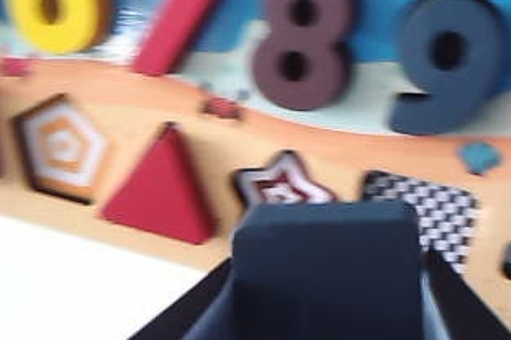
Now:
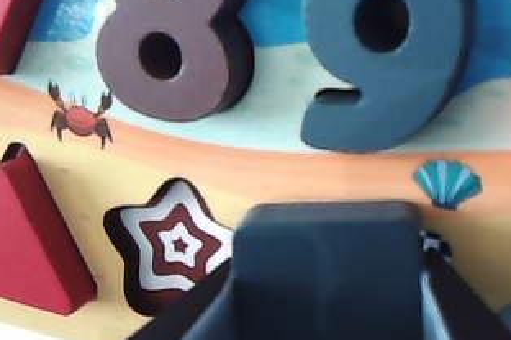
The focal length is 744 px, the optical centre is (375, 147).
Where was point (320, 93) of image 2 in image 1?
[401, 96]
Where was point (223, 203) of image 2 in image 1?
[318, 169]
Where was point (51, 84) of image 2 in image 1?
[204, 81]
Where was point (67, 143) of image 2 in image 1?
[209, 123]
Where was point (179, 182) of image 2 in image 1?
[288, 153]
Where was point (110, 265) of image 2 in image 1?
[227, 212]
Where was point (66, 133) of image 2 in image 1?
[208, 116]
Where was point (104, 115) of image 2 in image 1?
[239, 104]
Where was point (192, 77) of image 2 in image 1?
[313, 82]
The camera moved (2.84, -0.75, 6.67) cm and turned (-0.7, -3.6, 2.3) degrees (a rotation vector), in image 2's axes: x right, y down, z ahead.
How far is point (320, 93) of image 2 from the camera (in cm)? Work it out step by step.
Match in image 1: (401, 96)
Lens distortion: small
With the camera's turn undone = (401, 96) rotated by (0.7, 3.6, -2.3) degrees = (446, 85)
Parallax in x = 446 - 320 = 126 px
Pixels from centre = 446 - 375 = 71 px
Depth = (focal length × move right - pixels from centre × move ahead) / parallax = (744 × 2.84 - 71 × 6.67) / 126 = (2112.96 - 473.57) / 126 = 1639.39 / 126 = 13.0 cm
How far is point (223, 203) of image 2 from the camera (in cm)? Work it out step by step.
Match in image 1: (318, 169)
Lens distortion: small
With the camera's turn undone = (318, 169) rotated by (0.7, 3.6, -2.3) degrees = (366, 161)
Parallax in x = 366 - 223 = 143 px
Pixels from centre = 366 - 375 = -9 px
Depth = (focal length × move right - pixels from centre × move ahead) / parallax = (744 × 2.84 - (-9) × 6.67) / 143 = (2112.96 - (-60.03)) / 143 = 2172.99 / 143 = 15.2 cm
